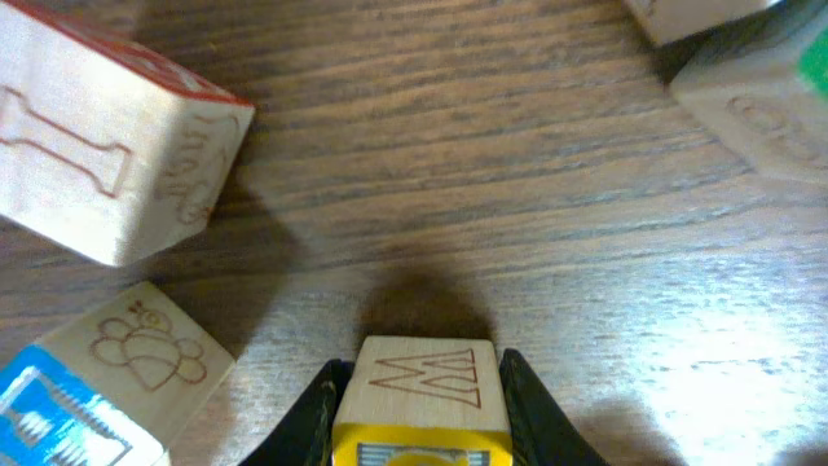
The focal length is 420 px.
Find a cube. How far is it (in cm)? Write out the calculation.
Pixel: (421, 414)
Opposite edges: (342, 401), (503, 401)
Size in the image = 503 − 342 = 161 px
True size ≈ 2.9 cm
Depth = focal length × true size / size in the image = 420 × 2.9 / 161 = 7.6 cm
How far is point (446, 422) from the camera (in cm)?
7.1
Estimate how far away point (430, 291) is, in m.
0.105
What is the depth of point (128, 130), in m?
0.069
